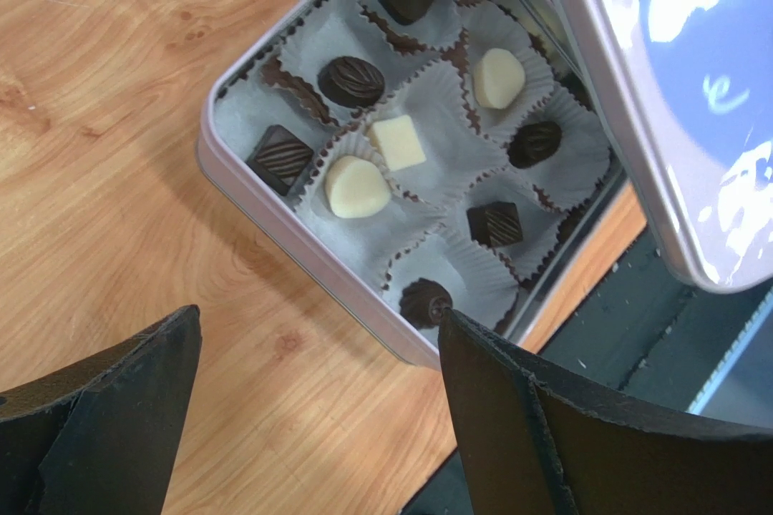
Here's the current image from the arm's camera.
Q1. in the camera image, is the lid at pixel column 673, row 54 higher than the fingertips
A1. Yes.

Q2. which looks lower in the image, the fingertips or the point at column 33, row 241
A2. The fingertips.

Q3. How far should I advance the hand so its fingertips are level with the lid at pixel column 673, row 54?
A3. 6.1 cm.

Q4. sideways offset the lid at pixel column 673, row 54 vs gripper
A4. 11.0 cm right.

